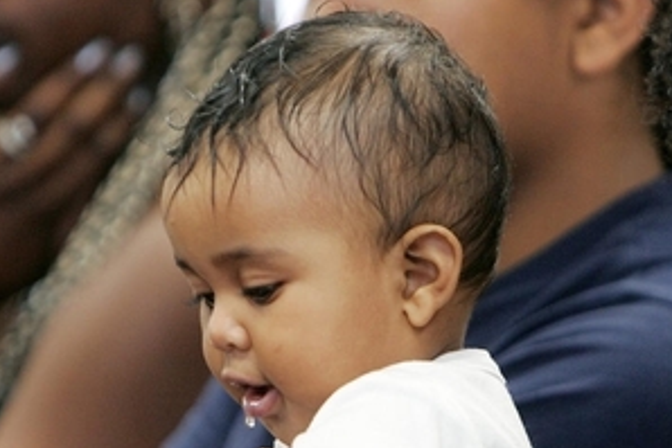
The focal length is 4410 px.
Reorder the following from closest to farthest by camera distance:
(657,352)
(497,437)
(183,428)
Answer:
(497,437) < (657,352) < (183,428)

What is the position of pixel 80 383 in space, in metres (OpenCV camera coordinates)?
(-0.31, 0.19, 5.27)

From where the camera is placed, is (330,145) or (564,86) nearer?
(330,145)

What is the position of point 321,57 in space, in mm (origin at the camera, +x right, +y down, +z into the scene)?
(-11, -128, 3399)

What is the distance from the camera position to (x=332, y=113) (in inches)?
130

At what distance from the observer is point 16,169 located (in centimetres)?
609

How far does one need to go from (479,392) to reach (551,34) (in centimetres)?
139

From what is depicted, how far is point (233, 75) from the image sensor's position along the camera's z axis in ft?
11.4

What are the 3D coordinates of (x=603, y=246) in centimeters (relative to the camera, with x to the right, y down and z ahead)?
(27, 2, 447)

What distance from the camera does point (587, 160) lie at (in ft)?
15.2

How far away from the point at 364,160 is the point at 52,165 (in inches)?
113

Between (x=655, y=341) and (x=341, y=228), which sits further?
(x=655, y=341)

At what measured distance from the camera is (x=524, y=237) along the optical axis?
456 centimetres

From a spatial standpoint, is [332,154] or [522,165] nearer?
[332,154]

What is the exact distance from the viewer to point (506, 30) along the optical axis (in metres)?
4.55

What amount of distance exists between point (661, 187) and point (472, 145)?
4.17 ft

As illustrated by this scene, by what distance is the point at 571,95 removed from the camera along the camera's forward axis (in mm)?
4648

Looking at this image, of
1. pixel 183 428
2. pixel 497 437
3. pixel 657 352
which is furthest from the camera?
pixel 183 428

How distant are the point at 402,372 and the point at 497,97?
4.48ft

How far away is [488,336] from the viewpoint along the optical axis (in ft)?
14.5

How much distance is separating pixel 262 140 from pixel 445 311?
22 centimetres

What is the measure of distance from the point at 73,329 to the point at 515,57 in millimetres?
945
